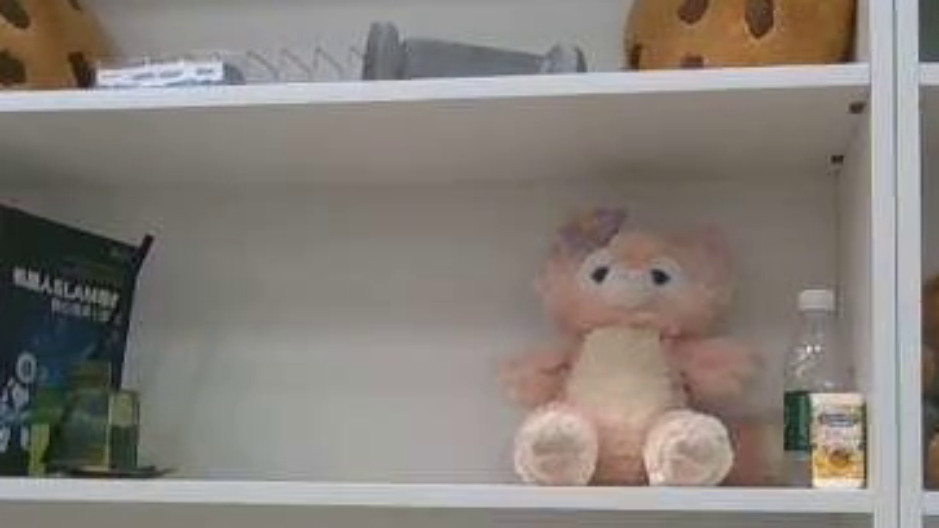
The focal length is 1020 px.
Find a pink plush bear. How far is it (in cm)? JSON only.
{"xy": [622, 397], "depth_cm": 91.5}
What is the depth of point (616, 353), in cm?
93.6
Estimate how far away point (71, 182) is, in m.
1.107
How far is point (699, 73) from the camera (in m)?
0.833
